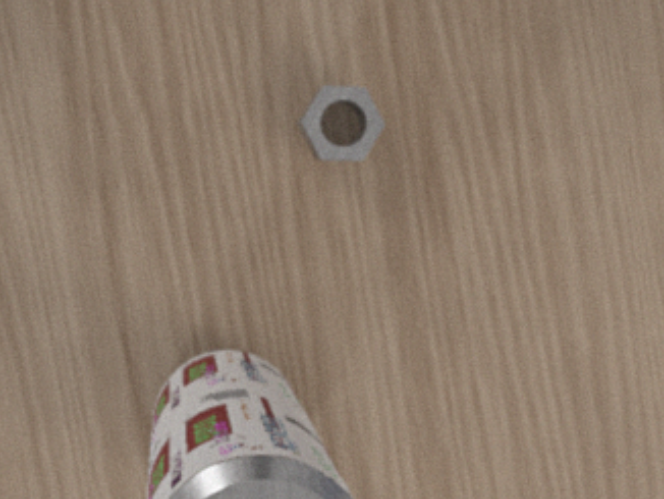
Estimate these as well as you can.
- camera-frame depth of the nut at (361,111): 325 mm
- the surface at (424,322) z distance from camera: 347 mm
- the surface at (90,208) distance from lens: 322 mm
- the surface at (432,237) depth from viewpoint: 345 mm
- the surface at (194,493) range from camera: 203 mm
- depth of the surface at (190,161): 327 mm
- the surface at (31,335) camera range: 322 mm
